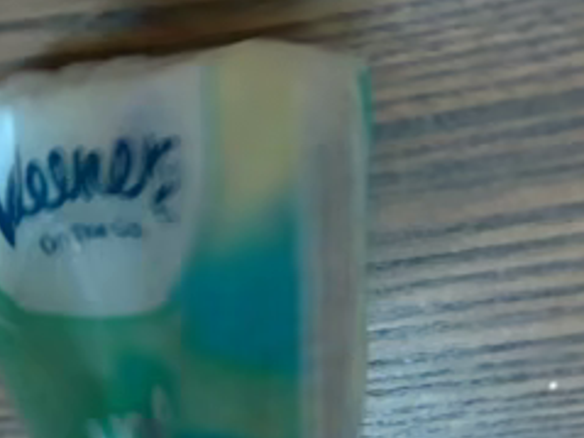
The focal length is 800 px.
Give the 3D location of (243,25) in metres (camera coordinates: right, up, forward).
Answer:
(-0.007, 0.025, 0.104)

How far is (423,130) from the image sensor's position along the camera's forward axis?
0.110 m

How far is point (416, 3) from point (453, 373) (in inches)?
2.11

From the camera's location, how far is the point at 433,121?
0.360ft

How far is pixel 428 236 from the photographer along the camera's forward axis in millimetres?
115

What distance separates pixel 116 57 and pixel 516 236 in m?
0.060

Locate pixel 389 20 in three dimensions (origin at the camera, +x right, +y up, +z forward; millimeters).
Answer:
(12, 25, 105)

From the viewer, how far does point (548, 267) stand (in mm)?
118

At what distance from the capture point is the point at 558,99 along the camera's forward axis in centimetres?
11.0

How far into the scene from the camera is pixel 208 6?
103 mm

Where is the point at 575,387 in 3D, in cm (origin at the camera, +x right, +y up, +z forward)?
(4.2, -2.6, 12.4)

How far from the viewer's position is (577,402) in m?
0.125

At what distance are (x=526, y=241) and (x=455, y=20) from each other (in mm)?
32

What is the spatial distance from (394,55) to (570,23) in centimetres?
2.2

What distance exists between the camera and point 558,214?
0.378 feet

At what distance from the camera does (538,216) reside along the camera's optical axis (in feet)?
0.378

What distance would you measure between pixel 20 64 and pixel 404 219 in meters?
0.056
